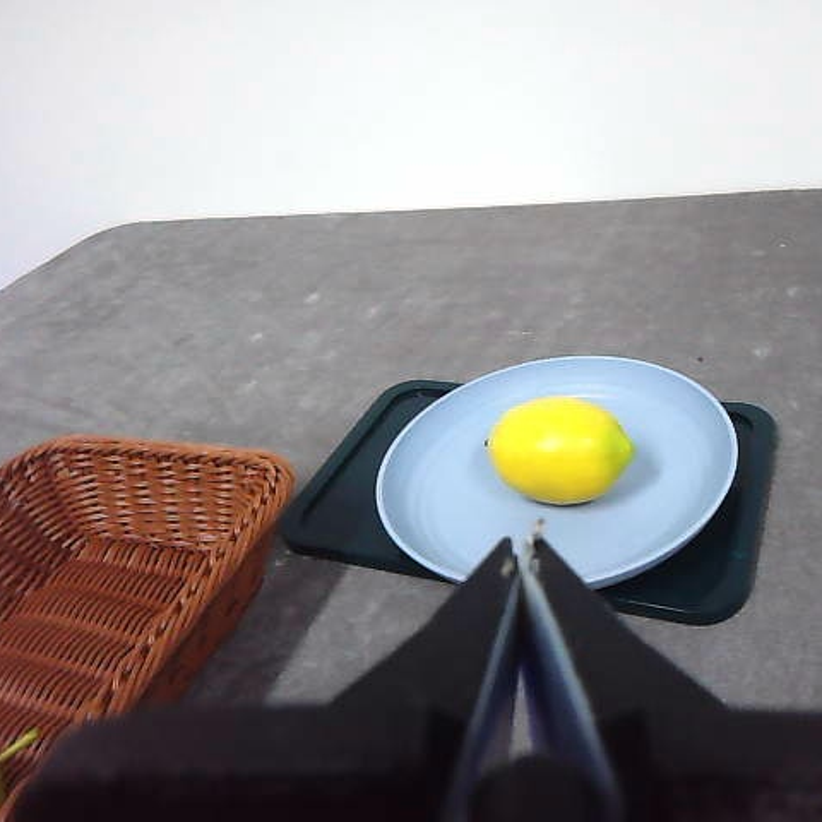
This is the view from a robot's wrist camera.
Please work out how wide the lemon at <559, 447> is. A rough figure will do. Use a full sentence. The width of the lemon at <559, 447> is 66 mm.
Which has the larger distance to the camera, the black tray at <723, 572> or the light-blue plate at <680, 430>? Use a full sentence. In terms of distance to the camera, between the black tray at <723, 572> and the light-blue plate at <680, 430> the larger belongs to the light-blue plate.
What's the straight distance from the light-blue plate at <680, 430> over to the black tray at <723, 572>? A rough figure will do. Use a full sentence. The straight-line distance between the light-blue plate at <680, 430> and the black tray at <723, 572> is 98 mm.
